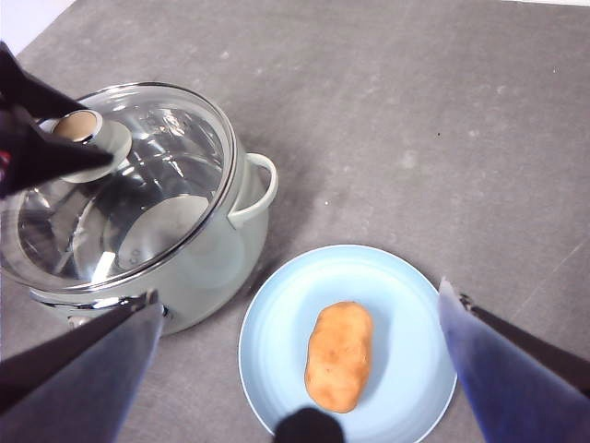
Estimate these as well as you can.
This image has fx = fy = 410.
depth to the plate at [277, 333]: 16 in
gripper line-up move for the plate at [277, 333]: Left: 1 in; down: 7 in
